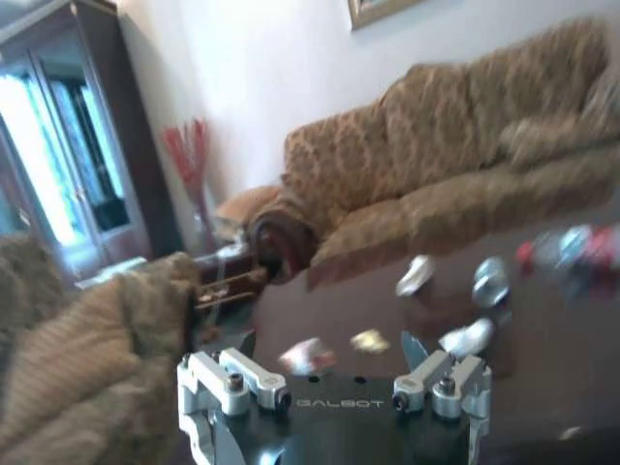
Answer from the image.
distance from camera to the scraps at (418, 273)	81 cm
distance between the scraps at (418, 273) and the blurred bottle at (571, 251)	32 cm
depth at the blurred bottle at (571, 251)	68 cm
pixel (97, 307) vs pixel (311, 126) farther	pixel (311, 126)
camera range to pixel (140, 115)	260 cm
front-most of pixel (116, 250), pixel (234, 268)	pixel (234, 268)
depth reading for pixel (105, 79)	230 cm
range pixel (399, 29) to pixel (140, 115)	212 cm
